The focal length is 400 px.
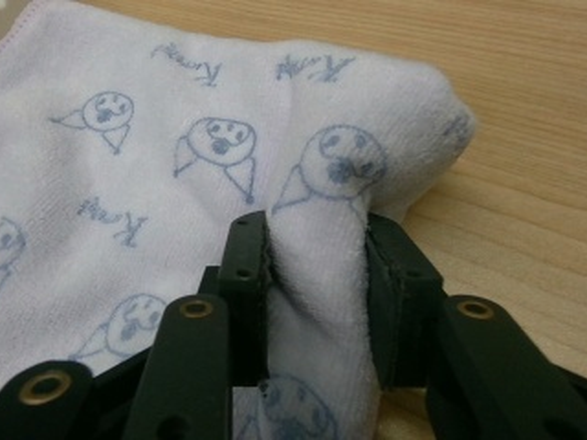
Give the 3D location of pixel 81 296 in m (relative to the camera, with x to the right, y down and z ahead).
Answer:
(-0.054, 0.019, 0.099)

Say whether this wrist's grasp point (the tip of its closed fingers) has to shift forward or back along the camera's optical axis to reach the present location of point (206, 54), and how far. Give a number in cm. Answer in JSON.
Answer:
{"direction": "forward", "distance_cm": 1.9}

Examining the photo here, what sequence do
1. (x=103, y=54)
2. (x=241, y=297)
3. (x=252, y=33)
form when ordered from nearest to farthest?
(x=241, y=297) < (x=103, y=54) < (x=252, y=33)

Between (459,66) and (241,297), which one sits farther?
(459,66)

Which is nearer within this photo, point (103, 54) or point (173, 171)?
point (173, 171)

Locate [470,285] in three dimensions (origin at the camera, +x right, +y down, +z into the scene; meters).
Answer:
(0.047, 0.017, 0.108)

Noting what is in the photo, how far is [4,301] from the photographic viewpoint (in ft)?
0.32

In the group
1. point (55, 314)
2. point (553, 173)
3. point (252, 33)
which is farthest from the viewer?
point (252, 33)

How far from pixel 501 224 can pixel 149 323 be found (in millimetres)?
98

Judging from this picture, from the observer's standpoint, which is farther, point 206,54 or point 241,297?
point 206,54

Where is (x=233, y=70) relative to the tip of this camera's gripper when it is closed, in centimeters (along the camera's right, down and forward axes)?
(-2.2, -5.3, 0.9)

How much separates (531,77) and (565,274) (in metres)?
0.07

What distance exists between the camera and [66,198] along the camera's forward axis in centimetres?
11.4

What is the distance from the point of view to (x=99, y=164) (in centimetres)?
12.2

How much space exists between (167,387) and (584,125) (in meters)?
0.14

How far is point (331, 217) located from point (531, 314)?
0.06 metres

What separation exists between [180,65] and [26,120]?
0.175ft

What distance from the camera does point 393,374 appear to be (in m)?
0.07

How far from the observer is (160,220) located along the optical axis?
10.6cm

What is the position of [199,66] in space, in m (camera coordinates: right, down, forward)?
(-0.031, -0.051, 0.130)

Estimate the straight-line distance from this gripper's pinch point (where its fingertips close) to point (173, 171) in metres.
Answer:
0.04

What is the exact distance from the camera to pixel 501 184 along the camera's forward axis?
4.70 inches

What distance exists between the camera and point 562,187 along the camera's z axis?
0.377ft

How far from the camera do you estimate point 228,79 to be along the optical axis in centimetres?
12.2

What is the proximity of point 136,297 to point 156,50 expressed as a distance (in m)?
0.09

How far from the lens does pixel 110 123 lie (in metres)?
0.13

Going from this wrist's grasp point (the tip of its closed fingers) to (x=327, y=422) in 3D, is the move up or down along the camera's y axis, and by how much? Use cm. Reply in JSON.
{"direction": "down", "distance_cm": 3.2}
